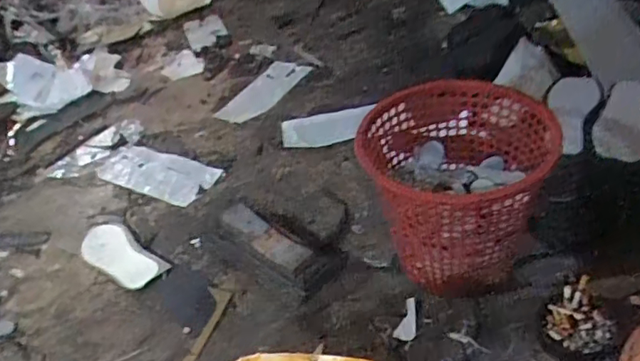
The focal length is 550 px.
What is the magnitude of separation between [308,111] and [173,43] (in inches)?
27.60

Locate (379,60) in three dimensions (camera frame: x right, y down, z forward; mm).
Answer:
(158, -318, 1447)

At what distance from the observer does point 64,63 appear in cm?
169.0

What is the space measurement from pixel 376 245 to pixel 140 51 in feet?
4.04

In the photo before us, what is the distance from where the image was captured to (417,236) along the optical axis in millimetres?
740

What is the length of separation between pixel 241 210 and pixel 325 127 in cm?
33.4

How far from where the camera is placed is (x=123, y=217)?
3.541 feet

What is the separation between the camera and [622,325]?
710 mm

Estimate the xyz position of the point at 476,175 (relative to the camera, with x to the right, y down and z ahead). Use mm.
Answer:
(214, -7, 748)

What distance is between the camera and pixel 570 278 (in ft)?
2.66

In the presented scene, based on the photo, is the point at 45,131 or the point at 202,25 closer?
the point at 45,131

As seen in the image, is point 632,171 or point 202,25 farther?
point 202,25

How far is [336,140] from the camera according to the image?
1180 mm

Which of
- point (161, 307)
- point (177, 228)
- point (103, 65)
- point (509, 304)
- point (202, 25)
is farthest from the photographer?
point (202, 25)

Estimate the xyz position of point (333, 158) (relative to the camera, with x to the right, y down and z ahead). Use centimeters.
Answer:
(2.9, -4.5, 112.8)

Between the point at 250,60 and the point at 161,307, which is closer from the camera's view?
the point at 161,307

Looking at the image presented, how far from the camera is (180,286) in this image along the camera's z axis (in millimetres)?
902

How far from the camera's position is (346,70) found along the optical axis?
4.471 ft

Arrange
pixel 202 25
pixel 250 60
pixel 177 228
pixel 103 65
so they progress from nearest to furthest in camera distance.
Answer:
pixel 177 228
pixel 250 60
pixel 103 65
pixel 202 25

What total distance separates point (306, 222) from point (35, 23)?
1.47 metres

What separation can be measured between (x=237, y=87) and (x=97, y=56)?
0.59 metres

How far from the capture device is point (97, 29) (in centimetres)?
187.4

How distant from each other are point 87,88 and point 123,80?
0.357 ft
